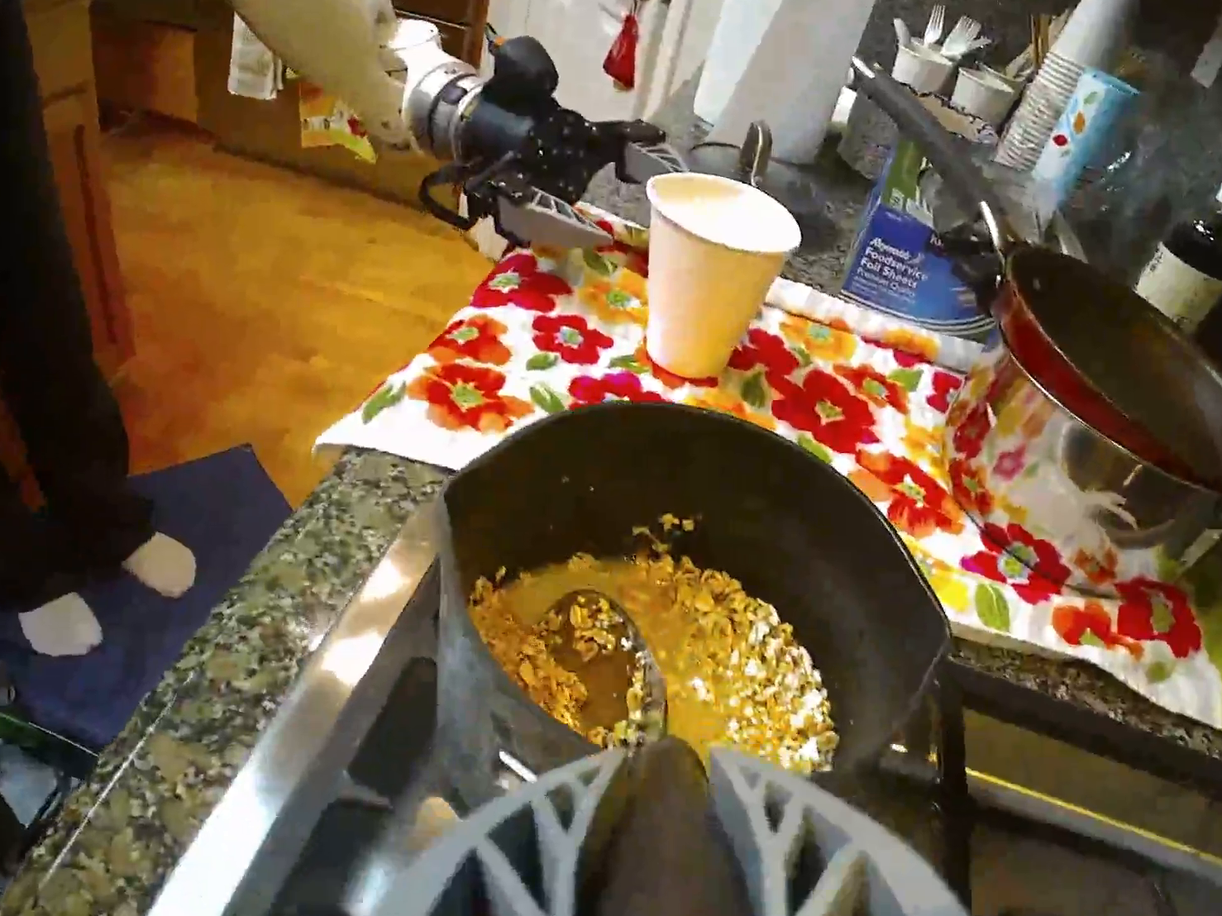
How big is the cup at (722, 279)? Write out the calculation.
Actual size ≈ 12.0 cm
Endpoints: (722, 370), (723, 178)
Size in the image = sqrt((723 - 722)^2 + (370 - 178)^2) = 192 px
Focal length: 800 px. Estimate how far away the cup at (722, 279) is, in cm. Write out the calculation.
Distance from the camera = focal length * actual size / size in the image = 800 * 12.0 / 192 = 50.0 cm
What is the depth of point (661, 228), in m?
0.47
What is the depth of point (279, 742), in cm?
29.0
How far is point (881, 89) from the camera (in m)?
0.52
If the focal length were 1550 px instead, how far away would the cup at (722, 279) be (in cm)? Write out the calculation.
Distance from the camera = focal length * actual size / size in the image = 1550 * 12.0 / 192 = 96.9 cm
